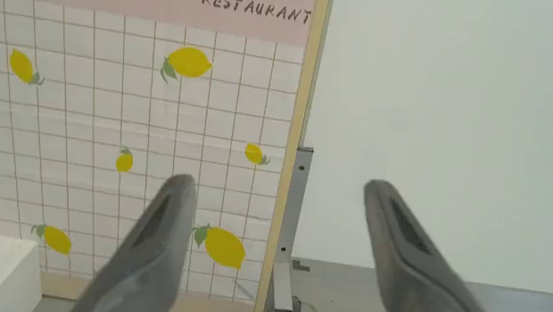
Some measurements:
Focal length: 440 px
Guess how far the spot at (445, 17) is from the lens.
Approx. 33.4 in.
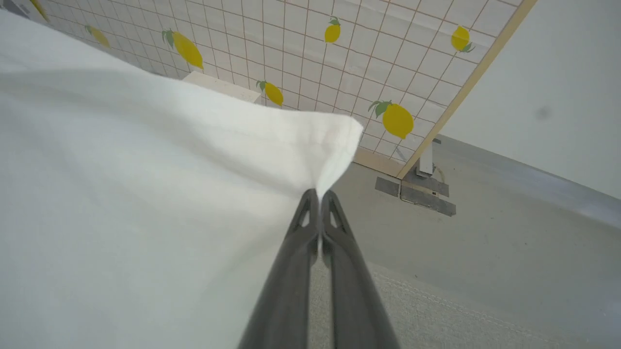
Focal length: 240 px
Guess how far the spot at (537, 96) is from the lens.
Approx. 23.4 in.
